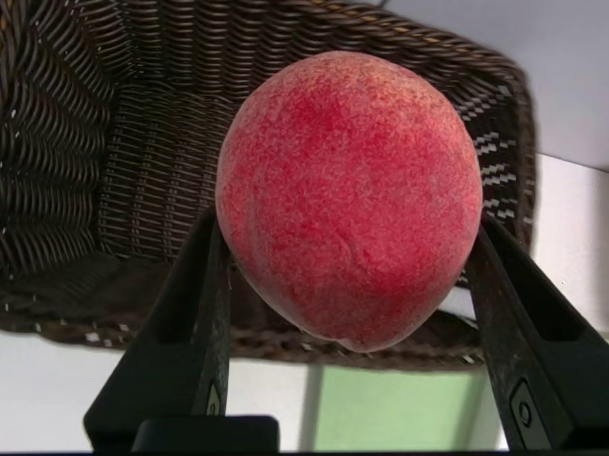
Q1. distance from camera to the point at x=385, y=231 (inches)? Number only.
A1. 3.6

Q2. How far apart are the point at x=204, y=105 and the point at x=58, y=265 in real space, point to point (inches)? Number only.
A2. 5.7

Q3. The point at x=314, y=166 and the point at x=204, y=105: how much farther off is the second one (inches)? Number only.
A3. 8.2

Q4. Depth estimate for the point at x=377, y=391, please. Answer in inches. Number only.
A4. 12.4

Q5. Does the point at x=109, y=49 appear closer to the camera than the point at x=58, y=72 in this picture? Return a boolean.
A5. false

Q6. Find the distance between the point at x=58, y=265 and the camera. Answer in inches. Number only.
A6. 8.8

